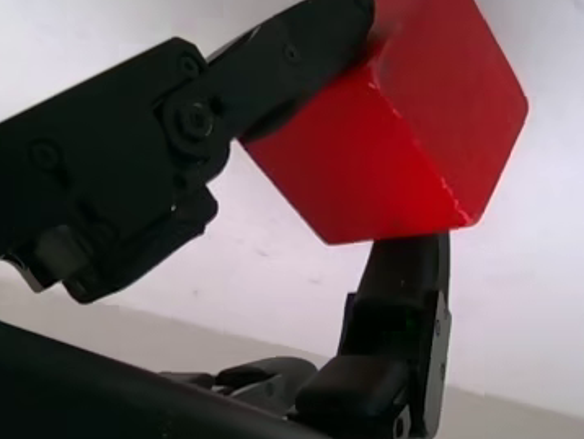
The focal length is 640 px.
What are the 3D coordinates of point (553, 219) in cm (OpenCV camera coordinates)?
(14.1, 0.0, 34.7)

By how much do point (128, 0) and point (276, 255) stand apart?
0.803 feet

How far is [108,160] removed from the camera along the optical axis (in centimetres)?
8.6

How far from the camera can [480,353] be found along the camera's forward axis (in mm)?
558

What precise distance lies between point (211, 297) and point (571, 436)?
44.0 cm

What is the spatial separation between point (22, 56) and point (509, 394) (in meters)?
0.55

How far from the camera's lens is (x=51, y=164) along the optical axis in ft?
0.27

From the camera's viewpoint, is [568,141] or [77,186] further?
[568,141]

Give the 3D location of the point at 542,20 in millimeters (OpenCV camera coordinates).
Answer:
(88, -70, 232)

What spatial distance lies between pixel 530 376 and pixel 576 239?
272 mm

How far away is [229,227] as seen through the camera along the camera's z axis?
44.6 cm

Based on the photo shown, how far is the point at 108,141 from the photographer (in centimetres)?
8.7

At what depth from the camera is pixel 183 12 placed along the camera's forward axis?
0.26 m

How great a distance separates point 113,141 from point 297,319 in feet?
1.69

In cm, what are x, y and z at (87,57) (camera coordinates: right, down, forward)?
(-9.4, -7.4, 30.2)

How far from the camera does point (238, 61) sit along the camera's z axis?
0.332 ft

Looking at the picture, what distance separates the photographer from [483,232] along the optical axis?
0.38 meters

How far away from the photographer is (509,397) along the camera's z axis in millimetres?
659

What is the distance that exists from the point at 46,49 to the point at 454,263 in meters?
0.27
